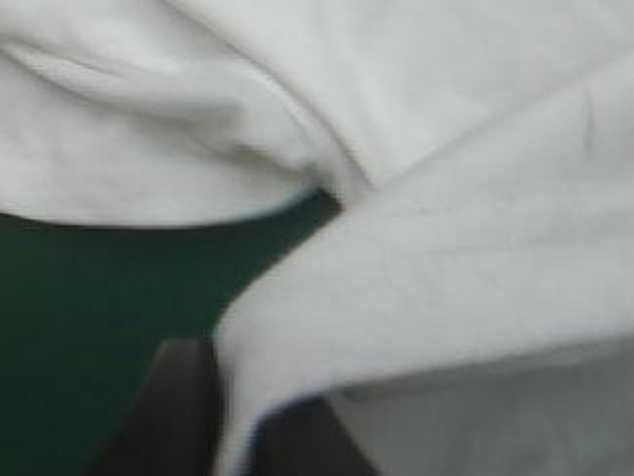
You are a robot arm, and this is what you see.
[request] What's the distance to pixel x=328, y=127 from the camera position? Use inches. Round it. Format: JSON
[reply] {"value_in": 13}
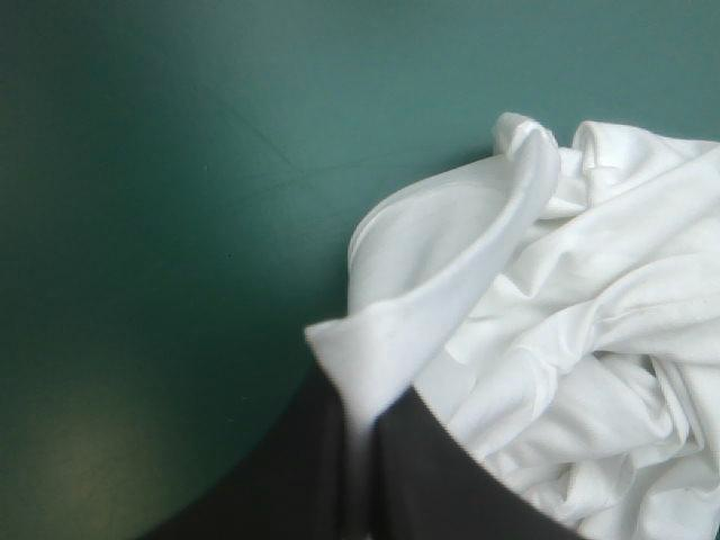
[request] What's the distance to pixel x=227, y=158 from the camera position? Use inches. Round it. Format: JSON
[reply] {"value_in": 12}
